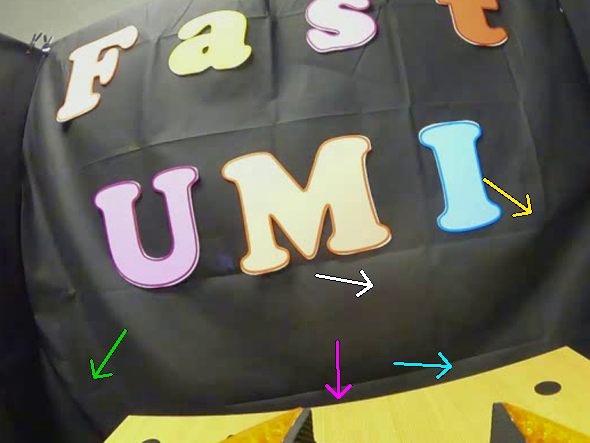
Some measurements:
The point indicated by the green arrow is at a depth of eighty-seven centimetres.
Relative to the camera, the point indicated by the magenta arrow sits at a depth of eighty centimetres.
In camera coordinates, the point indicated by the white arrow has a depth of eighty-one centimetres.
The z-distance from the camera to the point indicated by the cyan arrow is seventy-nine centimetres.
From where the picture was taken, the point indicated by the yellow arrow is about eighty centimetres away.
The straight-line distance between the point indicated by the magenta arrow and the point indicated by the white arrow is thirty-two centimetres.
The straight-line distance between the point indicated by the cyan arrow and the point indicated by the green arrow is ninety-eight centimetres.
